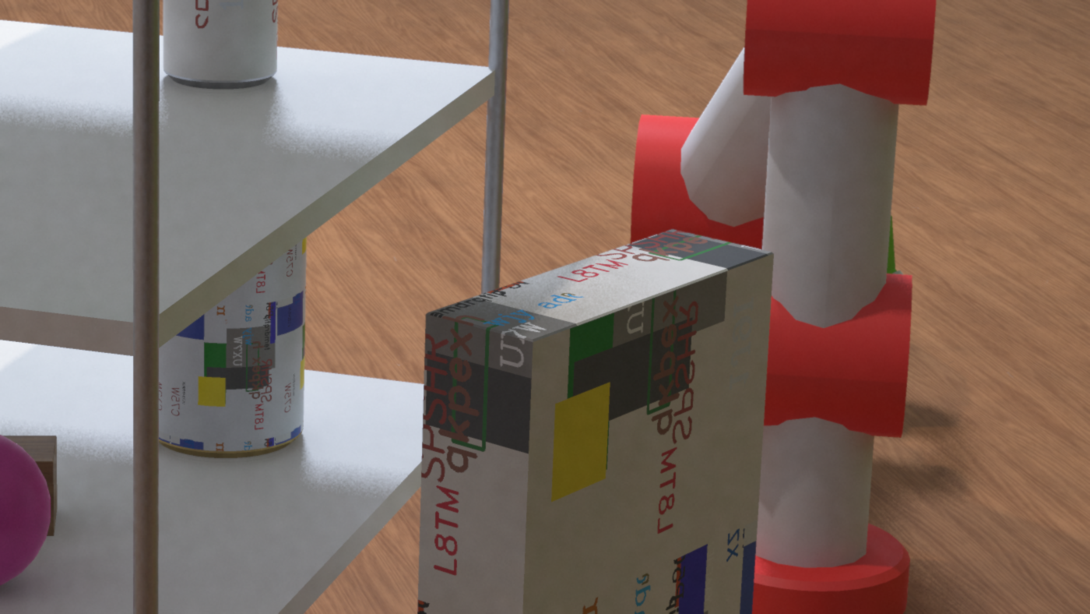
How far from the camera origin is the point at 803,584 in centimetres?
172.6

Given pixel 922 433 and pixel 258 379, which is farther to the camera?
pixel 922 433

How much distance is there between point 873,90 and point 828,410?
0.592 feet

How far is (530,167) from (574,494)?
4.720ft

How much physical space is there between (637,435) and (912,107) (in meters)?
1.713

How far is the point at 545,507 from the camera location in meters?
1.281

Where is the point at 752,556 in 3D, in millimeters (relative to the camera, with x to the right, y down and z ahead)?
(94, 113, 1426)

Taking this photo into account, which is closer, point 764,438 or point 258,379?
point 258,379

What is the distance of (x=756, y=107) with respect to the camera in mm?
1720

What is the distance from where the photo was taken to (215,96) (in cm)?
144.2

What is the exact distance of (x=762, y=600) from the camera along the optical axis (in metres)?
1.732

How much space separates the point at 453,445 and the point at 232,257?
0.147 meters

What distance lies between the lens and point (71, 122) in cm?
138.4

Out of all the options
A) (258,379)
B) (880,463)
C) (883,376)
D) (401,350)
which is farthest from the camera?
(401,350)

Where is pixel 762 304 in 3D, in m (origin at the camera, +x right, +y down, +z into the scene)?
(0.096, -0.001, 1.387)

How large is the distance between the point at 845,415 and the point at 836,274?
0.080m

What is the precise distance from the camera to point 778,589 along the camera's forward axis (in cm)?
172.7

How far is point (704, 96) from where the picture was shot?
3008 mm

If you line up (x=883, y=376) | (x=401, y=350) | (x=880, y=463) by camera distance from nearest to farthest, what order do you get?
(x=883, y=376)
(x=880, y=463)
(x=401, y=350)

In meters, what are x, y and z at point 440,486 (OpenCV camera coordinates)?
(-0.043, 0.074, 1.296)

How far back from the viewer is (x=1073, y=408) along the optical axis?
2.143 meters

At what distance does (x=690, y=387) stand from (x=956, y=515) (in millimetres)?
620

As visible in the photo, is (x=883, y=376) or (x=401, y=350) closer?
(x=883, y=376)
